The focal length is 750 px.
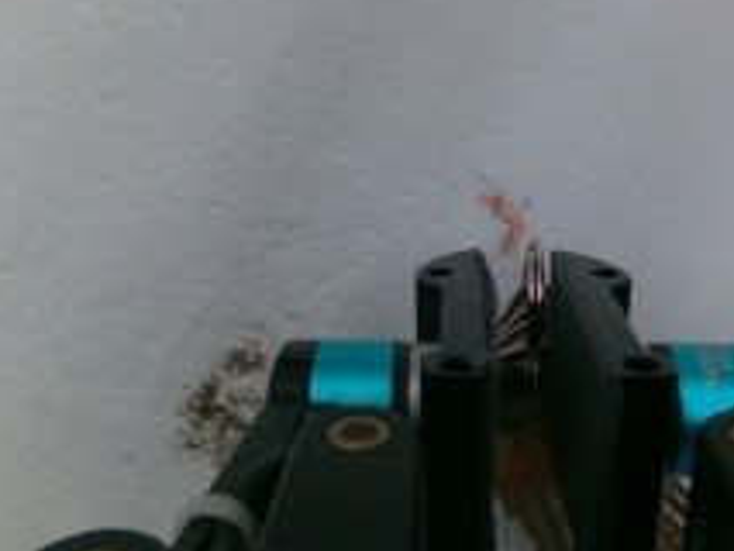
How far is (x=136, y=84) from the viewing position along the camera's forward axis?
124 mm

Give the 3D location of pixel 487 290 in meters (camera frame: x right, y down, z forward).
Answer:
(0.015, 0.002, 0.094)

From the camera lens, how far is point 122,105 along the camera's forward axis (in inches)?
4.92

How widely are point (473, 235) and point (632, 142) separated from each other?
29mm

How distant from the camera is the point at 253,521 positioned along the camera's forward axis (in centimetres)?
6.8

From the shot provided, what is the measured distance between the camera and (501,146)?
0.117m

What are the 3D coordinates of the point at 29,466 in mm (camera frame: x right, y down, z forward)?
(-58, 33, 135)

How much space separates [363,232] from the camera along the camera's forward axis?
122mm

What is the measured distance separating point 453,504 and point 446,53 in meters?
0.071

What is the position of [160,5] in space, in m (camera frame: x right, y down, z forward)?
(-0.032, -0.043, 0.122)

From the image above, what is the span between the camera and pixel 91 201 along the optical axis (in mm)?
128

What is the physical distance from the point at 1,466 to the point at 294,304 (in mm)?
60

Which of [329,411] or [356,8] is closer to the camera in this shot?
[329,411]

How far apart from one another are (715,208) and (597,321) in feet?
0.151

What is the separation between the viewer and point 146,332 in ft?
0.424

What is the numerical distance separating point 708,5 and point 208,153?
82 millimetres

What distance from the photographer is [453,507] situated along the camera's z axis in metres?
0.076

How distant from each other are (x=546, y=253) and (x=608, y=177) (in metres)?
0.015

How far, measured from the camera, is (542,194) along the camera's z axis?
0.117 m

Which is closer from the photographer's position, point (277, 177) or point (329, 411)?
point (329, 411)
